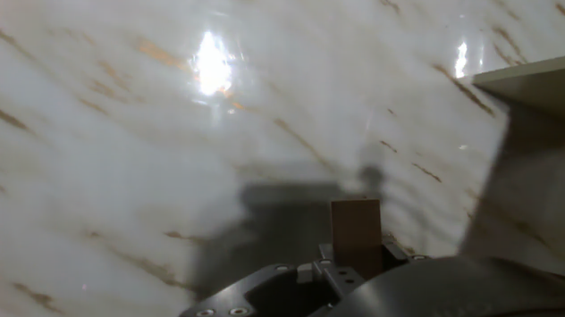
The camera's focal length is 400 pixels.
how far is the spot at x=98, y=262 from the marble tabletop at x=175, y=132 in real life
Answer in millimeters. Answer in a sentence.
Answer:
I get 147 mm.
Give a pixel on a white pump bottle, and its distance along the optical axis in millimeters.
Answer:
This photo doesn't show any white pump bottle.
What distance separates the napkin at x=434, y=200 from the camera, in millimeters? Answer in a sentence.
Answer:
There isn't a napkin in this view.
Depth estimate for the spot at x=151, y=98, please. Answer in millimeters. Answer in a sentence.
Answer:
That's 390 mm.
